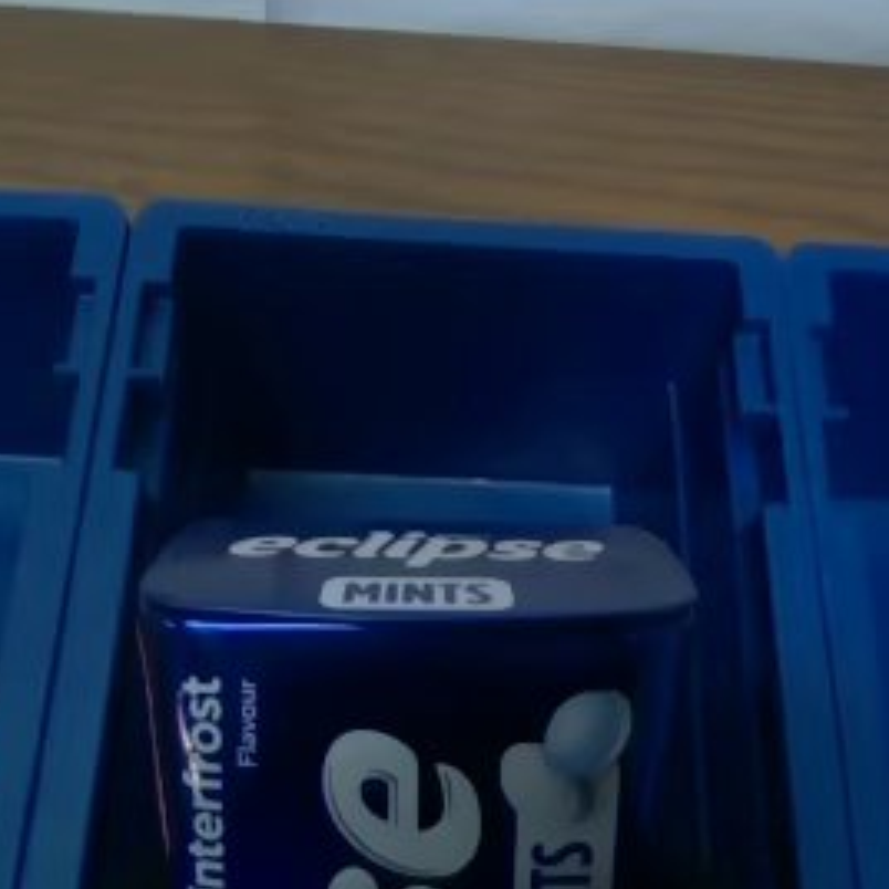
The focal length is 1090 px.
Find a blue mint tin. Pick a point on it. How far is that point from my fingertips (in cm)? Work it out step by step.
Where the fingertips would meet: at (448, 832), depth: about 9.9 cm
Blue mint tin: at (412, 771), depth: about 7.1 cm
Ahead = object depth - fingertip depth = 7.1 - 9.9 = -2.8 cm
Right of the fingertips: about -0.2 cm
Down from the fingertips: about -1.3 cm
Straight-line distance = sqrt(ahead^2 + right^2 + down^2) = sqrt((-2.8)^2 + (-0.2)^2 + (-1.3)^2) = 3.1 cm
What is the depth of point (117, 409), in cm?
15.5
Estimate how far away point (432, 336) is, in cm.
19.1
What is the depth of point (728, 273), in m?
0.175
